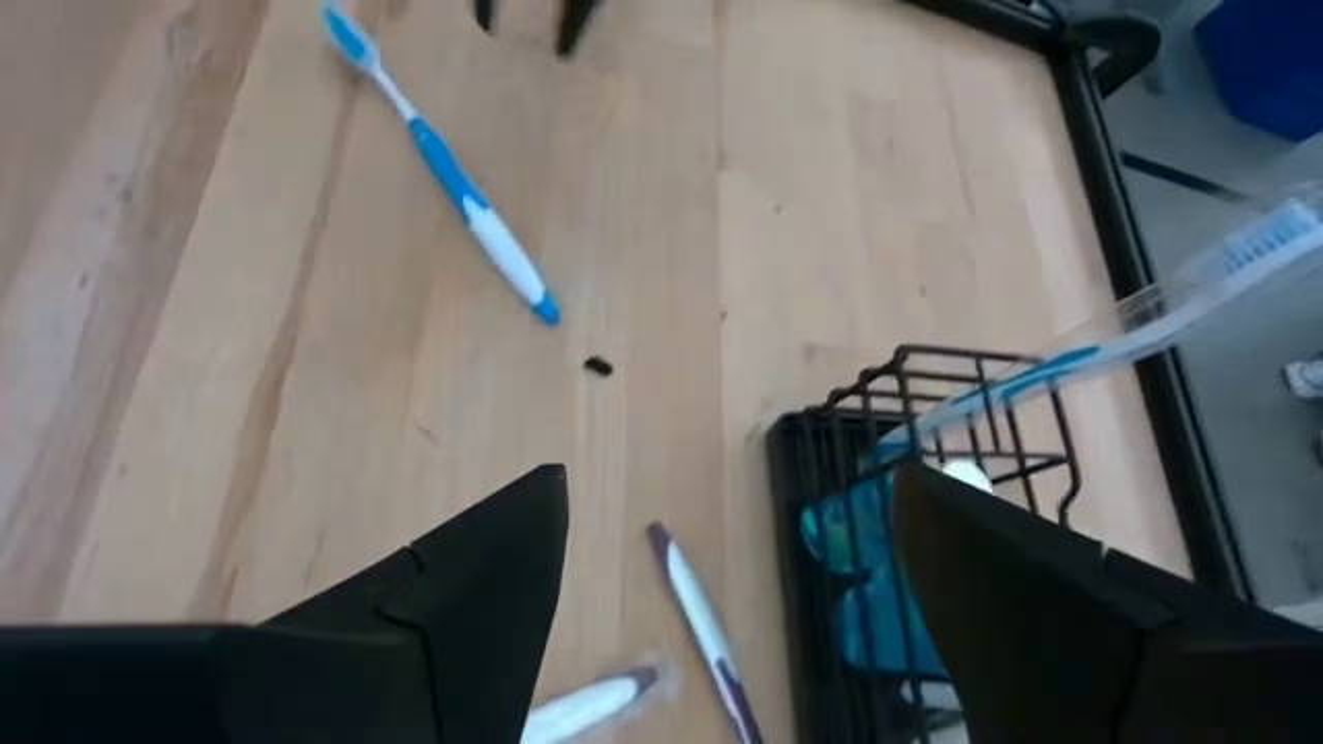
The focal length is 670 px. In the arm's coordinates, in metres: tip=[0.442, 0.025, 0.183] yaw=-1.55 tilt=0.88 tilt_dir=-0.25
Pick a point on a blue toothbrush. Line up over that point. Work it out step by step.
Blue toothbrush: pixel (352, 40)
Spot straight below the gripper: (552, 623)
Offset right in the image ≈ -0.121 m
Offset up in the image ≈ 0.249 m
Image right, in the arm's axes = (cos(yaw), sin(yaw)) = (cos(-1.55), sin(-1.55)) = (0.021, -1.000)
Image up, in the arm's axes = (-sin(yaw), cos(yaw)) = (1.000, 0.021)
Move = offset right × image right + offset up × image up = -0.121 × (0.021, -1.000) + 0.249 × (1.000, 0.021) = (0.246, 0.126) m
Goal = tip + move = (0.442, 0.025) + (0.246, 0.126) = (0.688, 0.151) m
Distance to move = √(0.246² + 0.126²) = 0.276 m
Already lined up (within 0.02 m)? 0.276 ≥ 0.02, so no
